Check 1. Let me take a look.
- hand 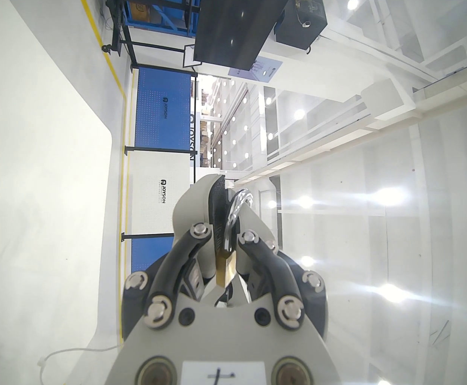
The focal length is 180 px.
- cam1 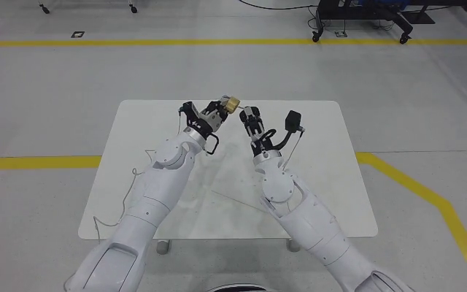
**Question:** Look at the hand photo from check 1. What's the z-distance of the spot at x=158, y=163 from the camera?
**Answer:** Close to 283 cm.

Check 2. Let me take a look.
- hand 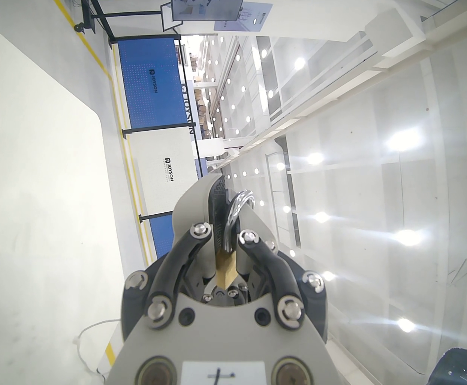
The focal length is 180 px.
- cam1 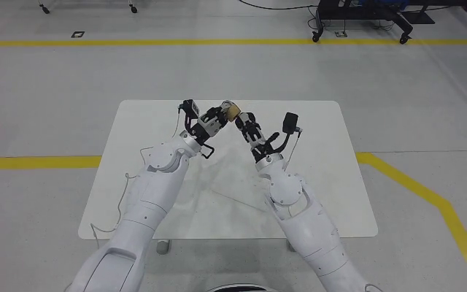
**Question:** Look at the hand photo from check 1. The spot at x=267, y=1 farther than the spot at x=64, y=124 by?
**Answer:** It's 122 cm deeper.

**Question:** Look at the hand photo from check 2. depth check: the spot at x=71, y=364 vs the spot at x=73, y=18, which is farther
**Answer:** Probably the spot at x=73, y=18.

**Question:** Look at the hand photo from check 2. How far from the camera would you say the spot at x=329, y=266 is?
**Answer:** 637 cm or so.

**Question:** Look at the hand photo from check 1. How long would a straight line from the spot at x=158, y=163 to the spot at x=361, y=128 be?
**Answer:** Close to 442 cm.

